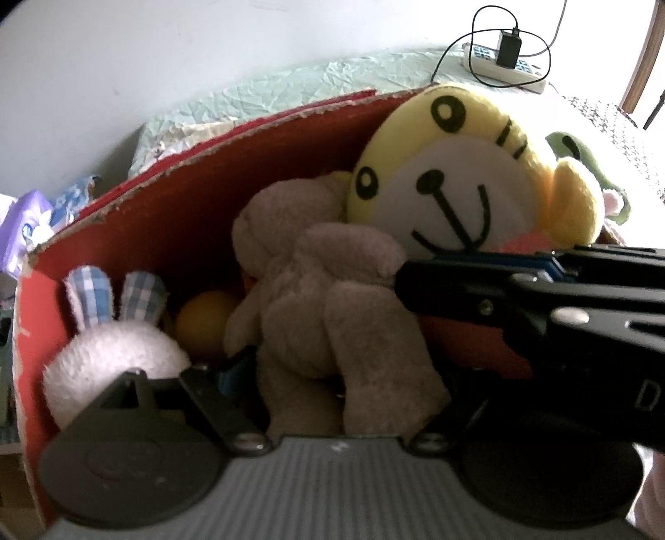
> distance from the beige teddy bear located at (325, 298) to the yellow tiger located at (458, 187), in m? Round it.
0.07 m
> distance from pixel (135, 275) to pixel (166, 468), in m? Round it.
0.16 m
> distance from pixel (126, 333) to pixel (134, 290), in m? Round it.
0.06 m
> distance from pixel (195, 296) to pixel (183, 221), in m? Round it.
0.05 m
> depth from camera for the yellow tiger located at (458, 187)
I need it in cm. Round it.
11 cm
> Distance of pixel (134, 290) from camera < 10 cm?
no
